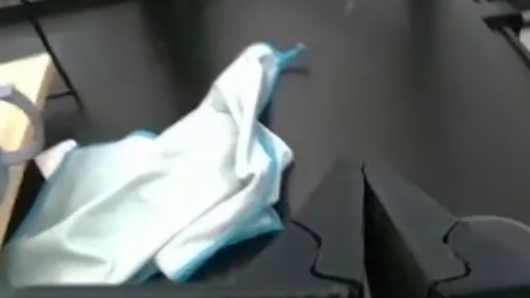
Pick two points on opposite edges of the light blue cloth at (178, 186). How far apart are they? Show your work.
Real size ≈ 21.1 cm
Endpoints: (7, 286), (271, 133)
Size in pixels = √((271 - 7)² + (286 - 133)²) = 305 px
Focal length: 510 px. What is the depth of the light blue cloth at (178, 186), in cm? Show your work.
Depth = focal length × real size / size in pixels = 510 × 21.1 / 305 = 35.3 cm
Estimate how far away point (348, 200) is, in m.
0.08
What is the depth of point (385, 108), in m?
0.44
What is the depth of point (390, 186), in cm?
8.9
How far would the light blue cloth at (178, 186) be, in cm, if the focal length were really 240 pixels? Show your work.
Depth = focal length × real size / size in pixels = 240 × 21.1 / 305 = 16.6 cm
